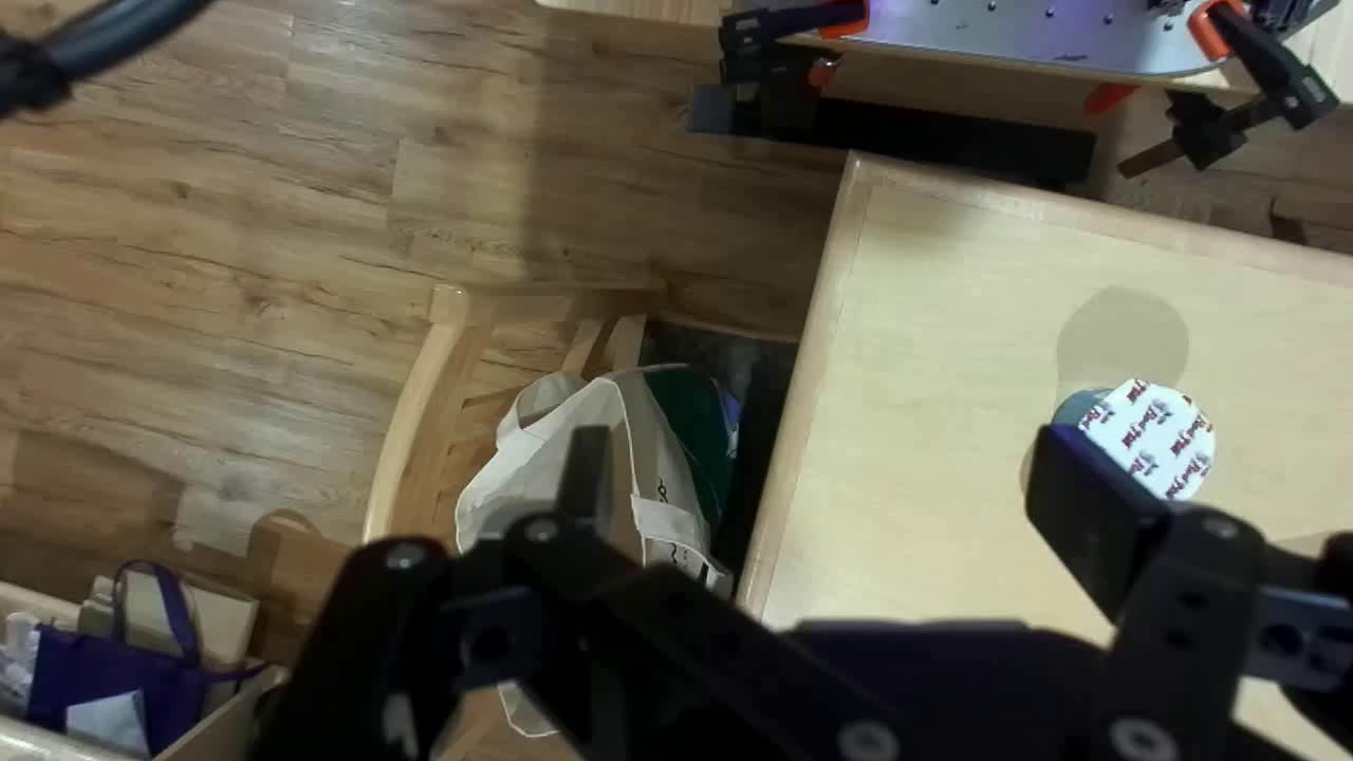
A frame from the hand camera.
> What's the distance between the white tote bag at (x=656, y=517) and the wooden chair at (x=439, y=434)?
about 192 mm
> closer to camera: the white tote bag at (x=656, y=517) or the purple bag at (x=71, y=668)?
the white tote bag
